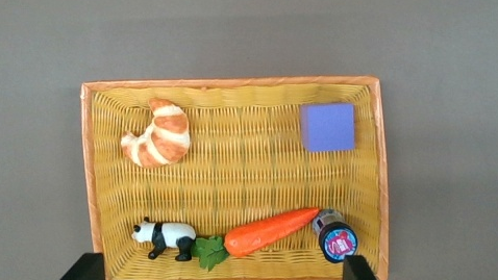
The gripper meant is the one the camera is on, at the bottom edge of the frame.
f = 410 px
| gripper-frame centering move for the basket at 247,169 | right: 1 centimeter, down: 4 centimeters |
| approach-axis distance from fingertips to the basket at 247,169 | 43 centimeters |
